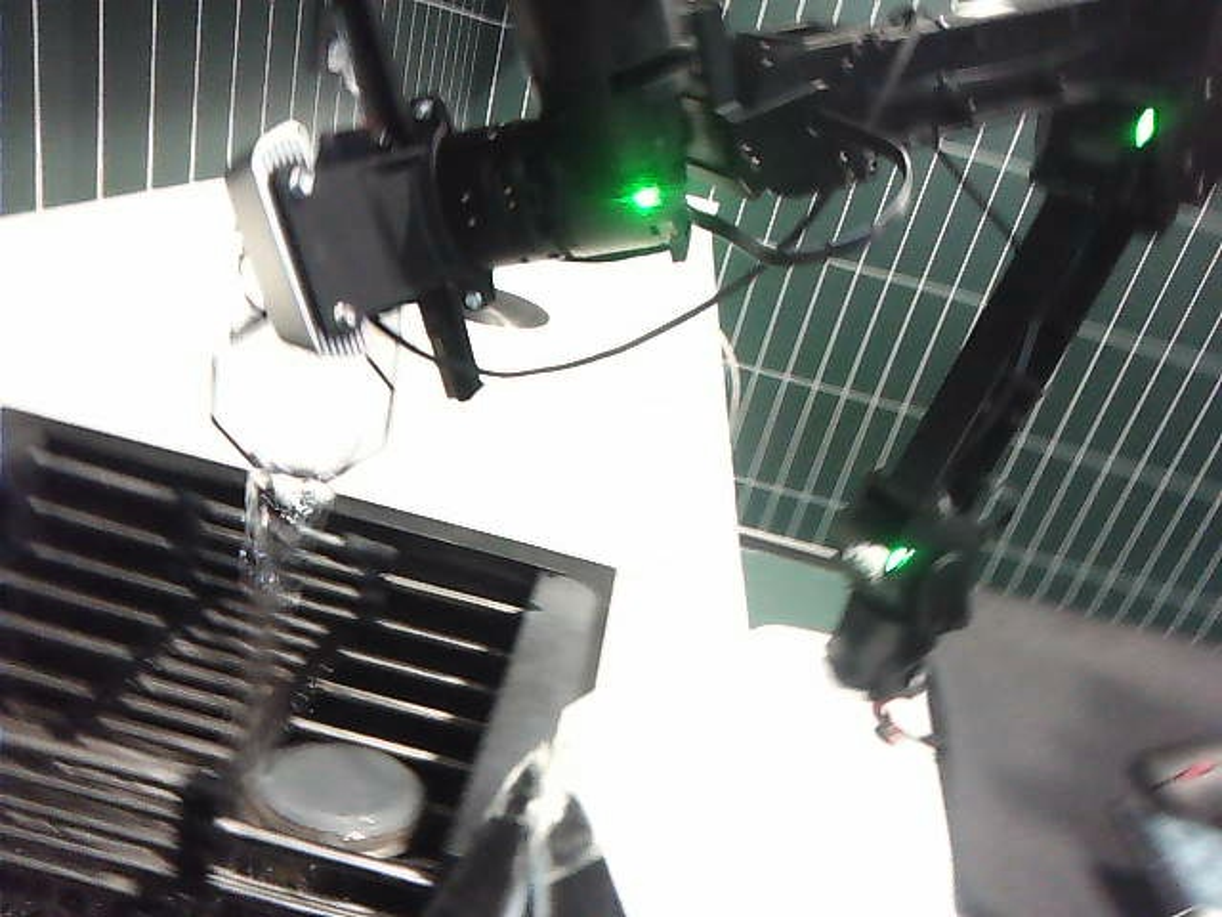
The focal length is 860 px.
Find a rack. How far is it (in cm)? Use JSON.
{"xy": [113, 631], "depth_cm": 48.2}
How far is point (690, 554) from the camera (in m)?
0.60
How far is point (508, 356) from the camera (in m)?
0.86
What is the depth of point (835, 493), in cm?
228.4
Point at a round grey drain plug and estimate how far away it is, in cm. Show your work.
Pixel: (335, 799)
Opposite edges: (252, 770), (420, 816)
Size in the image = √((420 − 252)² + (816 − 770)²) = 174 px
Real size ≈ 8.1 cm
Distance from the camera = focal length × real size / size in the image = 860 × 8.1 / 174 = 40.0 cm
